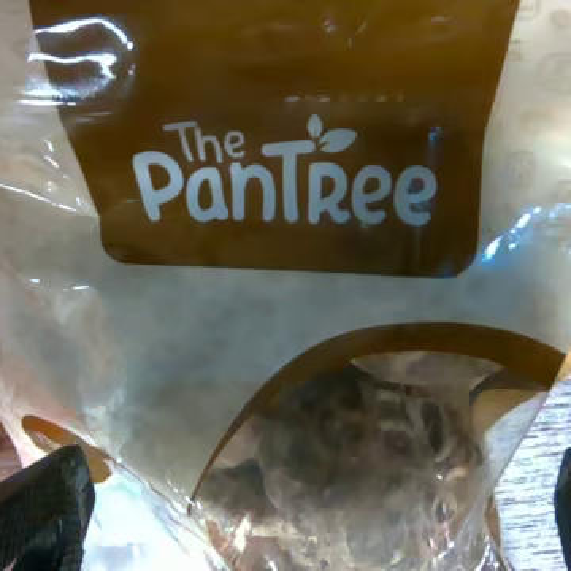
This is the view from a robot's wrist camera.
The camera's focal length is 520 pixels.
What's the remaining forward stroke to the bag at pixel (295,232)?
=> About 0.014 meters along the axis.
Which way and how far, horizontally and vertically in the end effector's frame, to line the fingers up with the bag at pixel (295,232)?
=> Move the gripper 0.005 meters left and 0.042 meters up.
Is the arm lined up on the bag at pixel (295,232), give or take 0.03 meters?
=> No.
